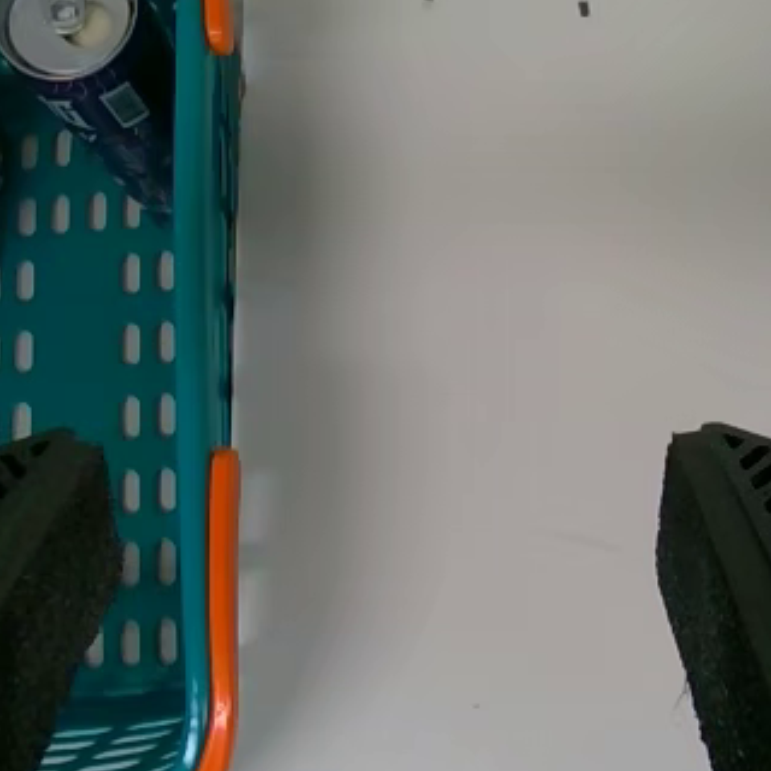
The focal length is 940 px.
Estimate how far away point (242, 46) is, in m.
0.349
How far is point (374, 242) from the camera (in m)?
0.336
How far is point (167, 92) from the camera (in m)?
0.371
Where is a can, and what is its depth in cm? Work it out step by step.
Location: (73, 22)
Edges: (62, 118), (160, 29)
Apparent size = √((160 − 62)² + (118 − 29)²) = 132 px
Physical size ≈ 5.1 cm
Distance from the camera = focal length × physical size / apparent size = 940 × 5.1 / 132 = 36.3 cm
